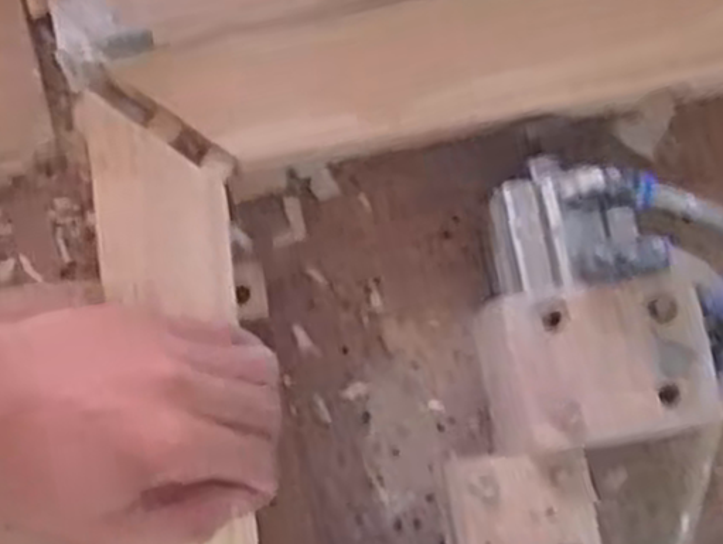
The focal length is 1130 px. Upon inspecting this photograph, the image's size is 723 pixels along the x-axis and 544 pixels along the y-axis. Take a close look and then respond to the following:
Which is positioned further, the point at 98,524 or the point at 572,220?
the point at 572,220

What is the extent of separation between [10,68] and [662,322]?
0.31 metres

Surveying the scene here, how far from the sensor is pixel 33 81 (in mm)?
513

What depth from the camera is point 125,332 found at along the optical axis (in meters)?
0.42

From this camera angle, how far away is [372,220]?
0.53m

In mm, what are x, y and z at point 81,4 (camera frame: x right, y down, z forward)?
(-117, -111, 464)

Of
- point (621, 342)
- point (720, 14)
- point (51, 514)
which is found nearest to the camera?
point (51, 514)

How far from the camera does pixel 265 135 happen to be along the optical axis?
47.4 centimetres

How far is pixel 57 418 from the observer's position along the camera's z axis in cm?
39.5

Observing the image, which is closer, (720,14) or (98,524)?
(98,524)

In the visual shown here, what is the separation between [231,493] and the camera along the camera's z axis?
1.392 ft

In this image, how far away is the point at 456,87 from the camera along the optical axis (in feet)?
1.58

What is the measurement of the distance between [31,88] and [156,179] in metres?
0.09

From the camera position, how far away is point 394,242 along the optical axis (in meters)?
0.53

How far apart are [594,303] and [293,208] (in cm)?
14.7

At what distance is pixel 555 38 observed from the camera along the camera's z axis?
48.7 centimetres

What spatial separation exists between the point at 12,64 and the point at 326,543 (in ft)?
0.85

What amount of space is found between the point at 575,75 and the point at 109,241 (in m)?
0.21

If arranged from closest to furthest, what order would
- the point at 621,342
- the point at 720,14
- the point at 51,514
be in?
the point at 51,514 → the point at 621,342 → the point at 720,14

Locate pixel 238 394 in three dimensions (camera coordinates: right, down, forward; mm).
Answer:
(-46, 45, 422)

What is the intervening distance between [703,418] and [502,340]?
0.273ft

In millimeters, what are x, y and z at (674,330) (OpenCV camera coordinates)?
(122, 23, 453)
